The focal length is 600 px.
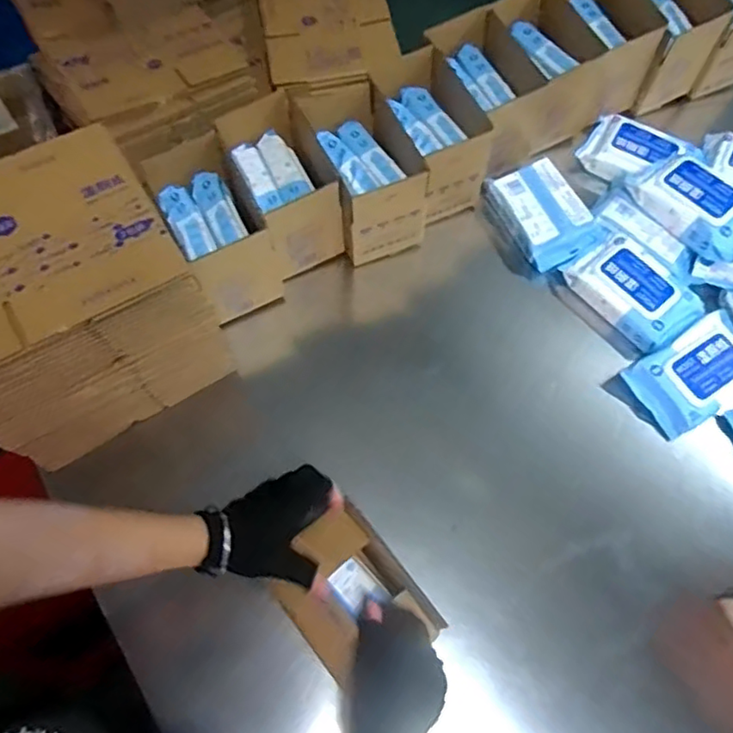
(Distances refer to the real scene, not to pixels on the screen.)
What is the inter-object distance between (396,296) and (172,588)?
505 millimetres

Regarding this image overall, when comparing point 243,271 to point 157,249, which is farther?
point 243,271

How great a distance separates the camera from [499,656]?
0.673 m

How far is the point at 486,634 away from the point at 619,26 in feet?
3.035

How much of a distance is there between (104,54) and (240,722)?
0.946m

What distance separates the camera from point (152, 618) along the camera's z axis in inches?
28.42

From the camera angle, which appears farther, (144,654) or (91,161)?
(144,654)

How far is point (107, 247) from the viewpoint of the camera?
557 millimetres

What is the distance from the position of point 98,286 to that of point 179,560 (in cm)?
25.3

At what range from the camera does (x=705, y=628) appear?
0.701 metres

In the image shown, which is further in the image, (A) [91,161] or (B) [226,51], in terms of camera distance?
(B) [226,51]

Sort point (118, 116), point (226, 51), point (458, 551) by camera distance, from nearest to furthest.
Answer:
point (458, 551), point (118, 116), point (226, 51)

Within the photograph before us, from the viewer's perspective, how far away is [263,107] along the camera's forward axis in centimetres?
78.5

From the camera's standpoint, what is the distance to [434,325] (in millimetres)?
876

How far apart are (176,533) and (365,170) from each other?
1.692 ft

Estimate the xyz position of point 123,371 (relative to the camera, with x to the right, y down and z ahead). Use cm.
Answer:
(-25.8, 0.5, 63.9)

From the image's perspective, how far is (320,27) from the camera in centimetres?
96.6

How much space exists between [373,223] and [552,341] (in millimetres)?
291

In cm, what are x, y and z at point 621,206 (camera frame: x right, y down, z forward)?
(36.6, -23.1, 86.4)

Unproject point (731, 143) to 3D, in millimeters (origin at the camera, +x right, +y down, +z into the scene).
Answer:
(573, -350, 944)

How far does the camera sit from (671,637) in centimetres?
71.9

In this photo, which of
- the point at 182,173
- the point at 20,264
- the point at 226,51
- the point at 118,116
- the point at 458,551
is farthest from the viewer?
the point at 226,51

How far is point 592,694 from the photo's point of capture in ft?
2.134
